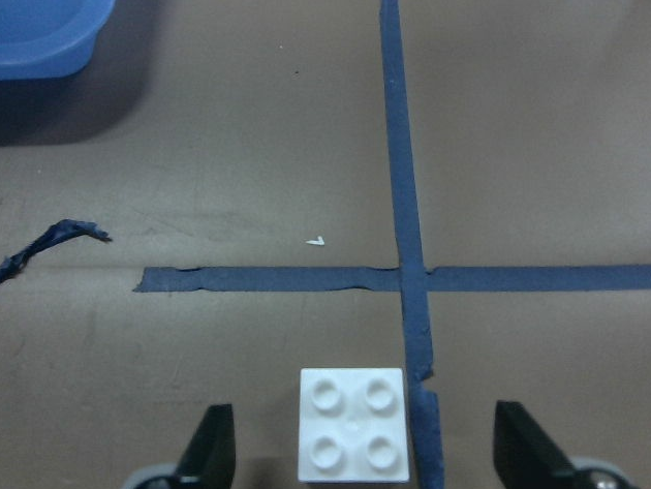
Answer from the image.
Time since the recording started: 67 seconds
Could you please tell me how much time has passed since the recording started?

67 seconds

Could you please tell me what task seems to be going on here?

Picking up or placing a small block

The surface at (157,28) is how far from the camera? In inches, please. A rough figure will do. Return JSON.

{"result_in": 10}

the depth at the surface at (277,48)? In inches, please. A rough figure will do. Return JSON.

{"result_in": 10}

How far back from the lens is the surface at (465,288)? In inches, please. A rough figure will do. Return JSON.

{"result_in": 7}

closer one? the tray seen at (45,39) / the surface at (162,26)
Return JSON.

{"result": "tray seen at (45,39)"}

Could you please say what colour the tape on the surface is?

Blue

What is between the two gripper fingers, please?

A white block with four studs

